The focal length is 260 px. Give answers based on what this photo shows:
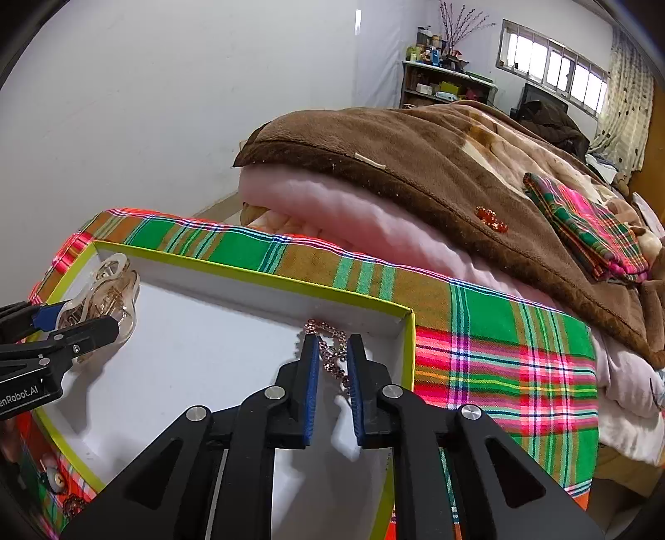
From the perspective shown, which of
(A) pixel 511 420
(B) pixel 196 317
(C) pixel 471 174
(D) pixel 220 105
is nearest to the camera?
(A) pixel 511 420

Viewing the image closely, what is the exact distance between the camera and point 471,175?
1.134 ft

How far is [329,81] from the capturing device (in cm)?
105.2

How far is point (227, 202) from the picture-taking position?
3.300 feet

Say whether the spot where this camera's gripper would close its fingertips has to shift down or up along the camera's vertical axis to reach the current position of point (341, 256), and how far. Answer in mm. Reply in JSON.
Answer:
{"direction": "up", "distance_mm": 54}

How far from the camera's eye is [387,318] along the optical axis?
0.132m

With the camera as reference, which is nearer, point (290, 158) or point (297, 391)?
point (297, 391)

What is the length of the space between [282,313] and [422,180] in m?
0.237

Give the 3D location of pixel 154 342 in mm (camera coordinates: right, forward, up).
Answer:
(-119, 139, -43)

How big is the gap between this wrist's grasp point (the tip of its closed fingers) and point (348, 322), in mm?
21

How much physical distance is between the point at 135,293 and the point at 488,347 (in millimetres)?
256

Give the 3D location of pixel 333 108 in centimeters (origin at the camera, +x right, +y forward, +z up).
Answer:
(1.6, 119.2, 94.8)

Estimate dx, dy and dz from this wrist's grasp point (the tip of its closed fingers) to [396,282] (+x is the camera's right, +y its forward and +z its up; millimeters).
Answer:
(45, 46, 34)

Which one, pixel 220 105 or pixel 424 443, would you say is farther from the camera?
pixel 220 105

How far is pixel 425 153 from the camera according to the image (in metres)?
0.315

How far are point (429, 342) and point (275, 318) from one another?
0.317 feet

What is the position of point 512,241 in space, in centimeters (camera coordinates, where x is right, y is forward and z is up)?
(22.9, 26.0, 4.7)

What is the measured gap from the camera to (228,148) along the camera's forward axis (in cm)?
87.1

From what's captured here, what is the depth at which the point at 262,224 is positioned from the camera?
34.7 centimetres

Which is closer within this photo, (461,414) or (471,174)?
(461,414)

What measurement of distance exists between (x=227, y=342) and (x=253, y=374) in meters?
0.028

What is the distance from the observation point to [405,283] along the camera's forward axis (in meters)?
0.175

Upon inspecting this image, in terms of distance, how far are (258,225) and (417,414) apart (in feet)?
1.085

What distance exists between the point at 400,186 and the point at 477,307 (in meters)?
0.158

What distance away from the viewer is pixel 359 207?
0.888 ft

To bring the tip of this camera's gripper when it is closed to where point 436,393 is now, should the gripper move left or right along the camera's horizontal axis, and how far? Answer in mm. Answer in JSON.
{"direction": "right", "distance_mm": 59}

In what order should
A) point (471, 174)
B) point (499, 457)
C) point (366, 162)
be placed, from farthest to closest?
point (471, 174) > point (366, 162) > point (499, 457)
